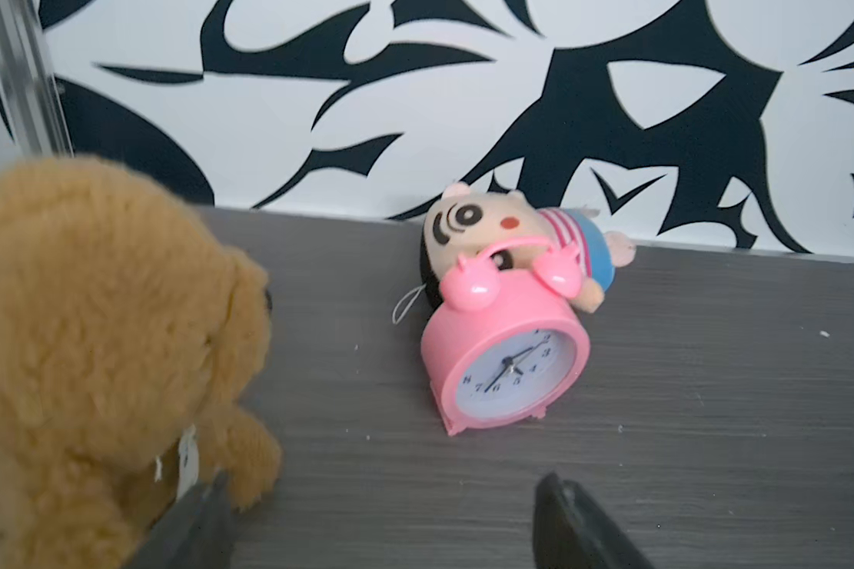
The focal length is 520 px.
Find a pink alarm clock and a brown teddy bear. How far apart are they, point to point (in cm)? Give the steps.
Pink alarm clock: pixel (506, 342), depth ≈ 31.9 cm
Brown teddy bear: pixel (91, 313), depth ≈ 15.1 cm
Offset in the image plane ≈ 17.1 cm
Depth offset = 31.9 - 15.1 = 16.8 cm
Total distance = √(offset in the image plane² + depth offset²) = √(17.1² + 16.8²) = 24.0 cm
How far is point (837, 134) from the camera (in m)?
0.52
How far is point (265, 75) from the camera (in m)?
0.48
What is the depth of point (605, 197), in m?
0.55
